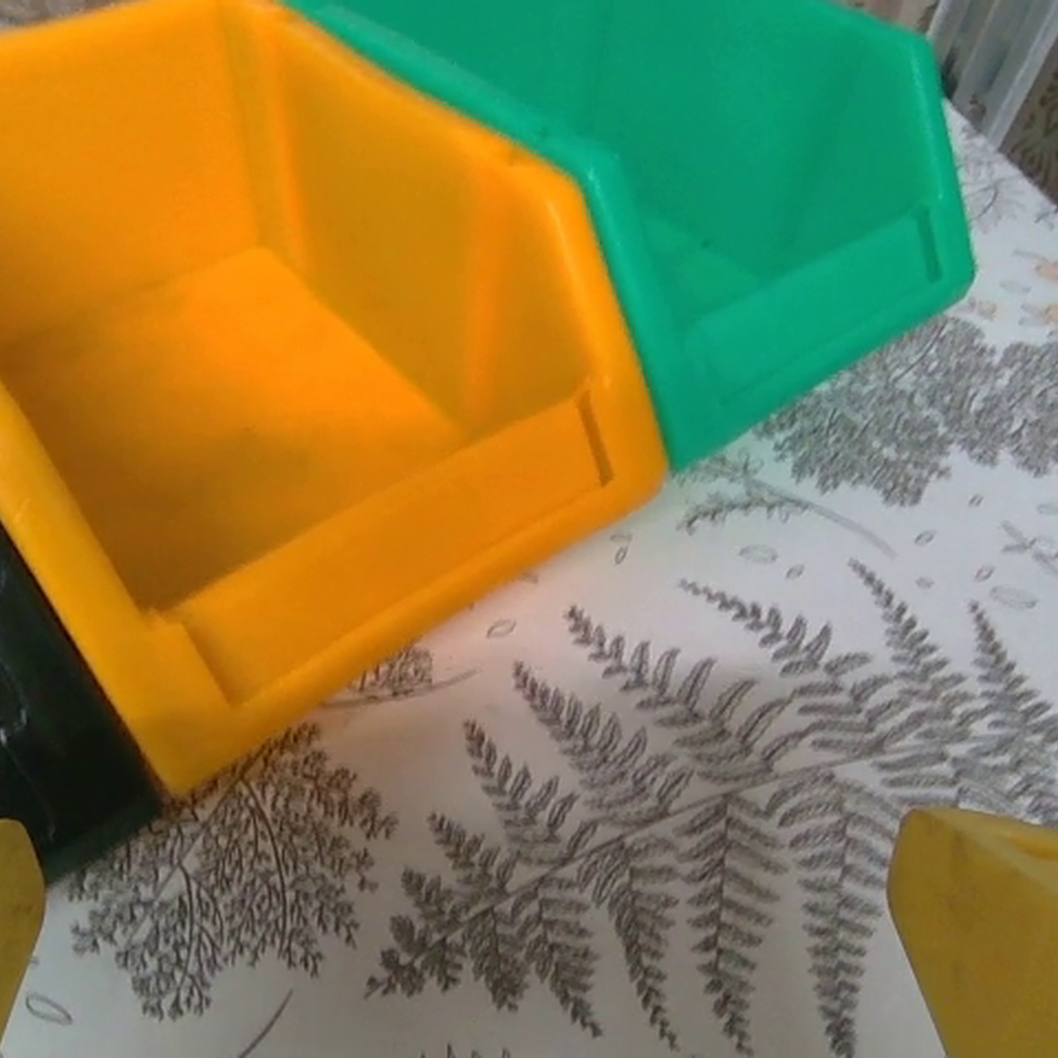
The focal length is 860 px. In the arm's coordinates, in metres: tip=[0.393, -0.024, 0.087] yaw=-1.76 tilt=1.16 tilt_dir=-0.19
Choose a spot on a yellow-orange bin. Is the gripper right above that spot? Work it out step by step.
Yellow-orange bin: pixel (265, 342)
Where the gripper would land: (462, 1013)
Offset right in the image ≈ -0.056 m
Offset up in the image ≈ 0.177 m
Image right, in the arm's axes = (cos(yaw), sin(yaw)) = (cos(-1.76), sin(-1.76)) = (-0.188, -0.982)
Image up, in the arm's axes = (-sin(yaw), cos(yaw)) = (0.982, -0.188)
Move = offset right * image right + offset up * image up = -0.056 * (-0.188, -0.982) + 0.177 * (0.982, -0.188) = (0.184, 0.022) m
New position = tip + move = (0.393, -0.024) + (0.184, 0.022) = (0.577, -0.002) m
Distance to move = sqrt(0.184^2 + 0.022^2) = 0.185 m
Lined up (within 0.02 m)? 0.185 >= 0.02, so no
